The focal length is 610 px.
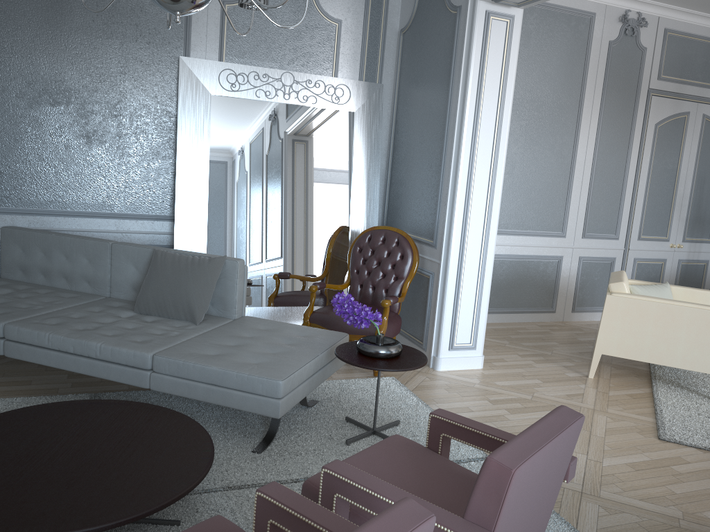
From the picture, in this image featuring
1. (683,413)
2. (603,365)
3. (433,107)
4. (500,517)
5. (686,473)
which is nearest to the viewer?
(500,517)

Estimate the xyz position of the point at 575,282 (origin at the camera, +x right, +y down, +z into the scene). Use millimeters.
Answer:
(1925, 236, 5376)

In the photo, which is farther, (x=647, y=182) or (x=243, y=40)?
(x=647, y=182)

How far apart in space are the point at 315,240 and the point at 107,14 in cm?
190

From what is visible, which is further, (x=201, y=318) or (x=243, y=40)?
(x=243, y=40)

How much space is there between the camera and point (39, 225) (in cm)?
377

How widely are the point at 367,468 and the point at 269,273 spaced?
2516 millimetres

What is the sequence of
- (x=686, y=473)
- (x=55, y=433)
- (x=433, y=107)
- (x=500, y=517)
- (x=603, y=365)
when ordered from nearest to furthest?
(x=500, y=517) → (x=55, y=433) → (x=686, y=473) → (x=433, y=107) → (x=603, y=365)

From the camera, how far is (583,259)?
17.6 ft

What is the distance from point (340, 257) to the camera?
433 cm

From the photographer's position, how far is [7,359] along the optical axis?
11.0 ft

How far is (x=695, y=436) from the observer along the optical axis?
307 cm

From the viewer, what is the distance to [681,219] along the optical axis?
5.71 meters

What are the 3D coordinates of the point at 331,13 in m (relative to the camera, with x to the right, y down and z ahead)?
(-0.16, -1.65, 4.20)

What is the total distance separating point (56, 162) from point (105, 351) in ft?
5.49

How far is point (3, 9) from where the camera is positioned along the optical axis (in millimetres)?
3513

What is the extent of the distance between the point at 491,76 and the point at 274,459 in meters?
2.44

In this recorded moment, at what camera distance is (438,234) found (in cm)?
379

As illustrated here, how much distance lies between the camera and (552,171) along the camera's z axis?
16.7 feet

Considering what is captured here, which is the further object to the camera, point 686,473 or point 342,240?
point 342,240

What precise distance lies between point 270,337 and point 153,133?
5.77 ft

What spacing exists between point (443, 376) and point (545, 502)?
2.12 m

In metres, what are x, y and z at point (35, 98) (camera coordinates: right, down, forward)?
(-1.90, -0.93, 3.65)
